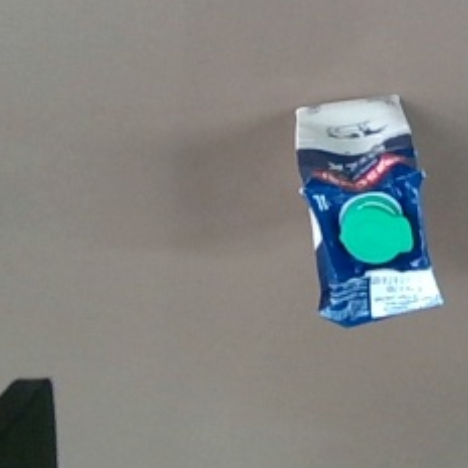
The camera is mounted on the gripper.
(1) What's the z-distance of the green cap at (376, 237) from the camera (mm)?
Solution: 381 mm
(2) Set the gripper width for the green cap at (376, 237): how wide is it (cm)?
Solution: 3 cm
